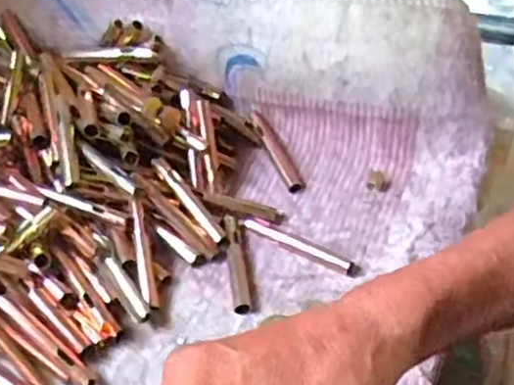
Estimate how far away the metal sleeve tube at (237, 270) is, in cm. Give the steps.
Edges: (230, 215), (243, 314)
True size ≈ 6.9 cm
Size in the image = √((243 − 230)² + (314 − 215)²) = 100 px
Focal length ≈ 700 px
Distance = focal length × true size ÷ size in the image = 700 × 6.9 ÷ 100 = 48.3 cm
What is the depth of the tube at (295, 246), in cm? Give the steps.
Edges: (242, 219), (359, 272)
True size ≈ 9.0 cm
Size in the image = √((359 − 242)² + (272 − 219)²) = 128 px
Distance = focal length × true size ÷ size in the image = 700 × 9.0 ÷ 128 = 49.2 cm
